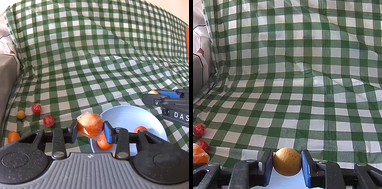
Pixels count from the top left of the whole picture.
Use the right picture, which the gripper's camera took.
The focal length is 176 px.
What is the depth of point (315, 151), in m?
0.340
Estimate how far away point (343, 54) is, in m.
0.527
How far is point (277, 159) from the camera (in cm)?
12.2
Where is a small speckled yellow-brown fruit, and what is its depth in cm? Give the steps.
Position in the image: (287, 161)
Edges: (287, 147), (287, 176)
Apparent size = 176 − 147 = 29 px
Physical size ≈ 2.1 cm
Depth = focal length × physical size / apparent size = 176 × 2.1 / 29 = 12.7 cm
